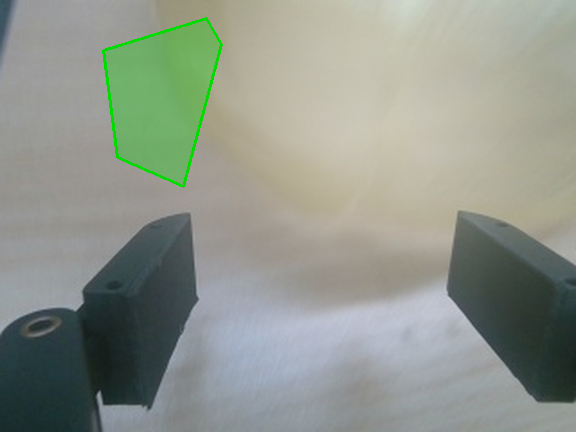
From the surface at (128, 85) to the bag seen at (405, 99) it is 15.0 centimetres.
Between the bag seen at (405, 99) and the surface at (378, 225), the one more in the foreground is the surface at (378, 225).
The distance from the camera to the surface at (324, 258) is 16.4 centimetres.
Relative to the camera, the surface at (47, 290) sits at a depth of 14.2 centimetres.
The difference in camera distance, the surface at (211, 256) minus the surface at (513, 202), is -3.6 centimetres.
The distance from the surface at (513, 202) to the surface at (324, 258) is 10.3 centimetres.
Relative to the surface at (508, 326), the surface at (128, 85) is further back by 11.8 centimetres.
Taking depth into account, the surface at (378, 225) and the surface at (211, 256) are 7.5 centimetres apart.
